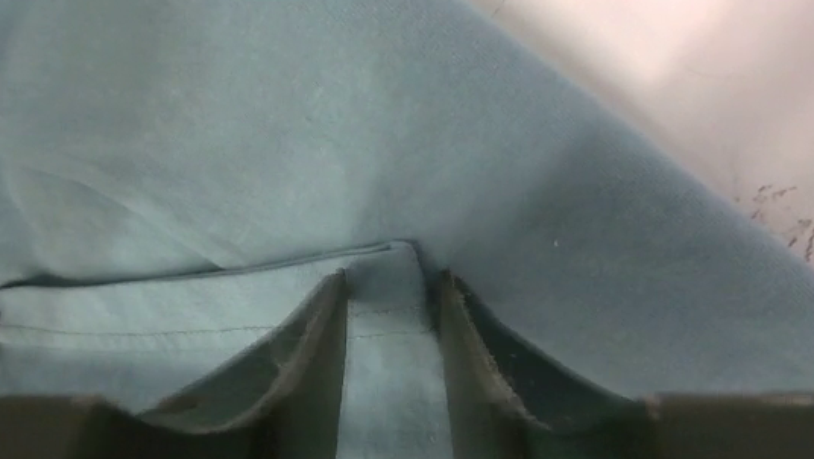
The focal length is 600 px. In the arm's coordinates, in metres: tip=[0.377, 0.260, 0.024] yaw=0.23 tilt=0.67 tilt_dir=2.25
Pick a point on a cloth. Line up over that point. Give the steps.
Cloth: pixel (187, 75)
Going straight down, the gripper lands at: (395, 287)
Error right in the picture ~ -0.056 m
Error up in the picture ~ 0.052 m
Picture right, in the arm's axes = (cos(yaw), sin(yaw)) = (cos(0.23), sin(0.23)) = (0.974, 0.228)
Picture up, in the arm's axes = (-sin(yaw), cos(yaw)) = (-0.228, 0.974)
Move = error right * picture right + error up * picture up = -0.056 * (0.974, 0.228) + 0.052 * (-0.228, 0.974) = (-0.066, 0.038) m
New position = tip + move = (0.377, 0.260) + (-0.066, 0.038) = (0.311, 0.298) m
Length of the move = sqrt((-0.066)**2 + 0.038**2) = 0.076 m
Already lined up (within 0.02 m)? 0.076 >= 0.02, so no
